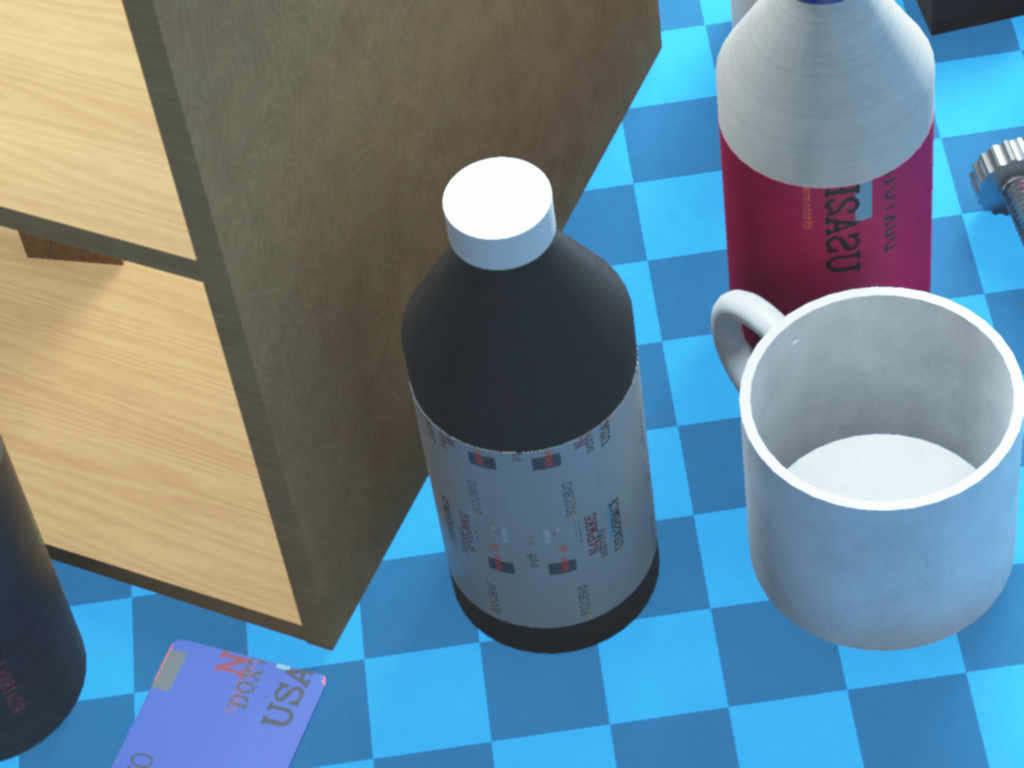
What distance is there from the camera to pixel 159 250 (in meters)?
0.766

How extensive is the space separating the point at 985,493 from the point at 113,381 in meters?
0.310

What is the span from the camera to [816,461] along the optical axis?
0.927 m

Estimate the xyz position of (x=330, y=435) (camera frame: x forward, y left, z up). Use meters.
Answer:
(0.856, 0.055, -0.016)

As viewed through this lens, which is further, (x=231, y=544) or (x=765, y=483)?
(x=231, y=544)

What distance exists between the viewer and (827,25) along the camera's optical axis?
835mm

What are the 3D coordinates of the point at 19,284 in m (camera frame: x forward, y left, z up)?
(1.004, 0.175, 0.035)

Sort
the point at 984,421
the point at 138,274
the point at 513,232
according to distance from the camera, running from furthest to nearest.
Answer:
the point at 138,274 > the point at 984,421 > the point at 513,232

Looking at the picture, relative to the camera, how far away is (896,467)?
92.2cm

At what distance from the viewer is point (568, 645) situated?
0.893 m

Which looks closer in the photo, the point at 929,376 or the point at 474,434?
the point at 474,434

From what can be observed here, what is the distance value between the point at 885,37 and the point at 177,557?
0.283 meters

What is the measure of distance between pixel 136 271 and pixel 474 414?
239mm

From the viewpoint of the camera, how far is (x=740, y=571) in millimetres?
908

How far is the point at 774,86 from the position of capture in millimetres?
848

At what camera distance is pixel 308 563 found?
0.867 m

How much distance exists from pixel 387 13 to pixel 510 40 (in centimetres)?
10.3
